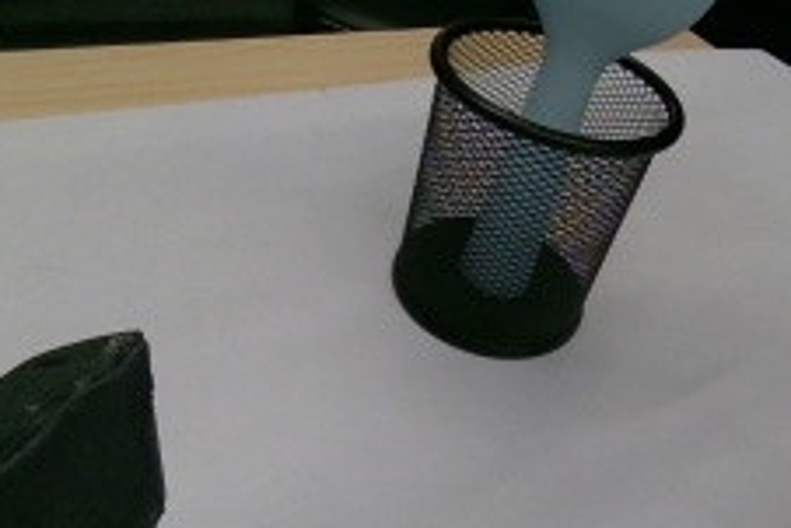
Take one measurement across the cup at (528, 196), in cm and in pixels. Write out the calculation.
Actual size ≈ 7.3 cm
Endpoints: (422, 160), (617, 227)
Size in pixels = √((617 − 422)² + (227 − 160)²) = 206 px
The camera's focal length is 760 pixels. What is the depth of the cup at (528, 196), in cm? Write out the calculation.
Distance from the camera = focal length × actual size ÷ size in pixels = 760 × 7.3 ÷ 206 = 26.9 cm
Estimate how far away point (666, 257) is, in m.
0.379
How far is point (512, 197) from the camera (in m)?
0.250
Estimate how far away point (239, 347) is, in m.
0.273
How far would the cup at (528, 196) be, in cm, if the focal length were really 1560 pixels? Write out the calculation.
Distance from the camera = focal length × actual size ÷ size in pixels = 1560 × 7.3 ÷ 206 = 55.3 cm
